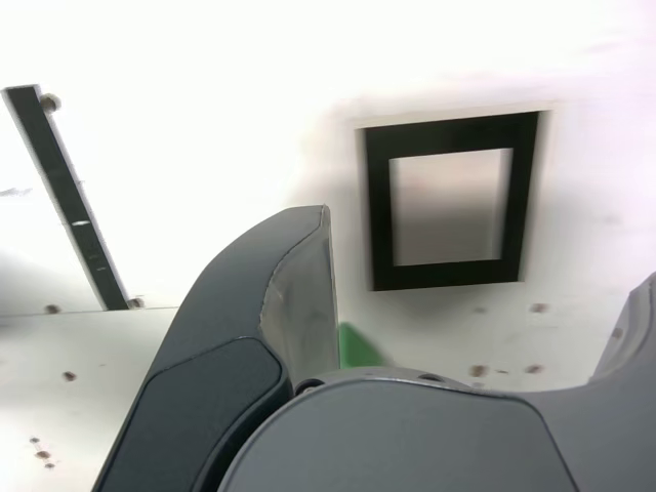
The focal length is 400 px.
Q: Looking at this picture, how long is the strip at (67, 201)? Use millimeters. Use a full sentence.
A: A ruler laid along the strip at (67, 201) would read about 149 millimeters.
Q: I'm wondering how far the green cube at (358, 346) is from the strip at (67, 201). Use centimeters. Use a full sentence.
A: The actual distance between the strip at (67, 201) and the green cube at (358, 346) is close to 21.2 centimeters.
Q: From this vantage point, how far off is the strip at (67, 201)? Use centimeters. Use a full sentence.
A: The strip at (67, 201) appears at a camera distance of 24.5 centimeters.
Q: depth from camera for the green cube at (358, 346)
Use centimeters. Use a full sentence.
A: Along the camera's viewing axis, the green cube at (358, 346) is 28.4 centimeters out.
